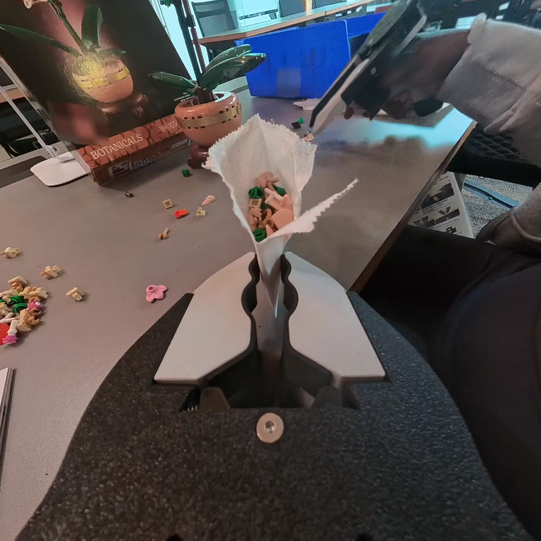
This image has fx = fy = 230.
What's the z-distance of the surface at (539, 478) from the camera?
About 13.6 centimetres.

In this image, which is closer: the surface at (376, 272) or the surface at (388, 223)?
The nearer one is the surface at (388, 223).

depth of the surface at (177, 316)
That's 8.4 centimetres.

Please report the distance between the lens and the surface at (54, 503).
Approximately 4.3 centimetres.

The surface at (228, 460) is how far from the camera?
Roughly 4.5 centimetres from the viewpoint.

Distance, the surface at (497, 76) to the surface at (54, 503)?
Around 39.4 centimetres, point to point.

